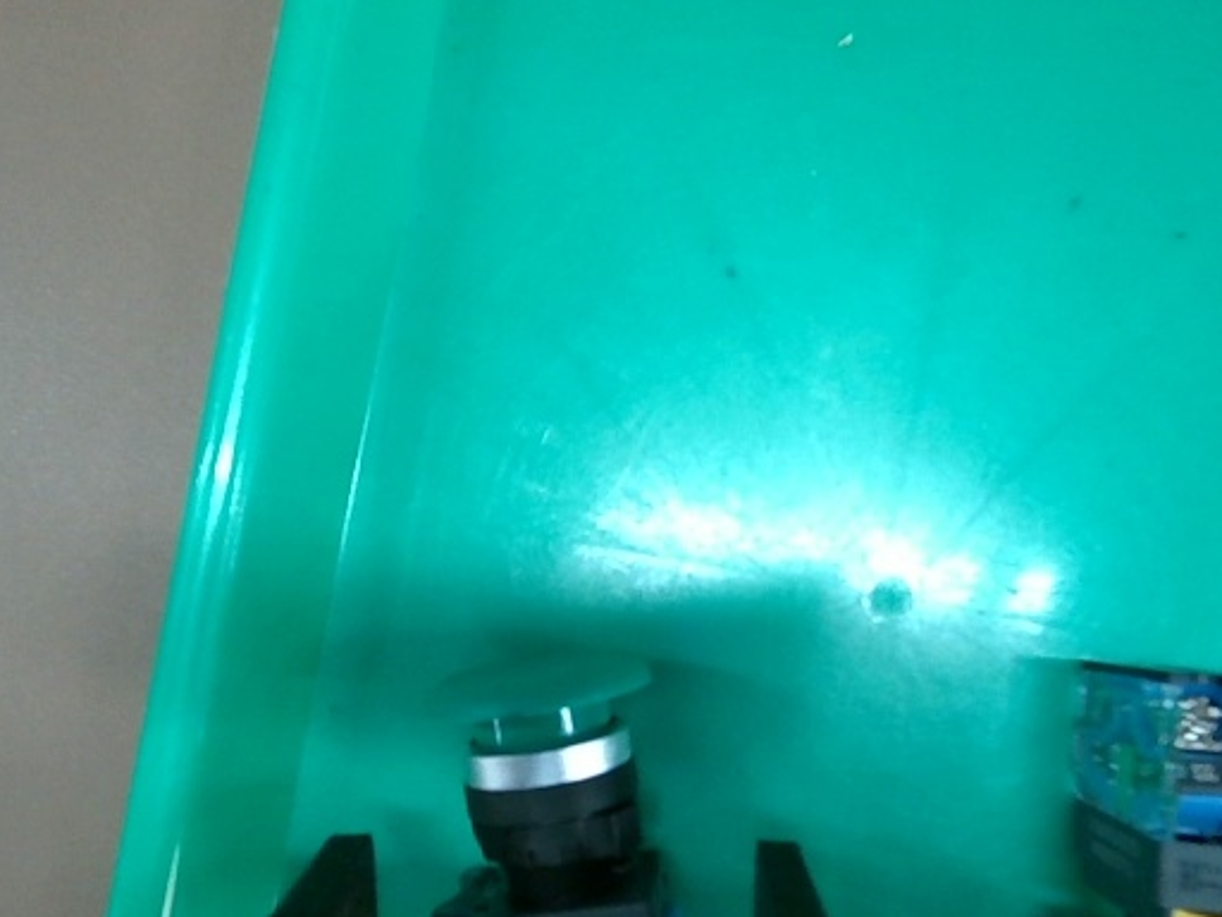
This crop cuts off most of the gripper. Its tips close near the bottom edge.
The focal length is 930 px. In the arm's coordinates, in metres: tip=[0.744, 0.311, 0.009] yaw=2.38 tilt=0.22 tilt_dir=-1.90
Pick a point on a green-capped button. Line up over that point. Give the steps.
Green-capped button: pixel (552, 794)
Going straight down, the gripper lands at: (570, 884)
Error right in the image ≈ 0.001 m
Error up in the image ≈ 0.019 m
Image right, in the arm's axes = (cos(yaw), sin(yaw)) = (cos(2.38), sin(2.38)) = (-0.724, 0.690)
Image up, in the arm's axes = (-sin(yaw), cos(yaw)) = (-0.690, -0.724)
Move = error right × image right + error up × image up = 0.001 × (-0.724, 0.690) + 0.019 × (-0.690, -0.724) = (-0.014, -0.013) m
New position = tip + move = (0.744, 0.311) + (-0.014, -0.013) = (0.730, 0.298) m
Length of the move = √((-0.014)² + (-0.013)²) = 0.019 m
Lined up already (within 0.02 m)? 0.019 < 0.02, so yes
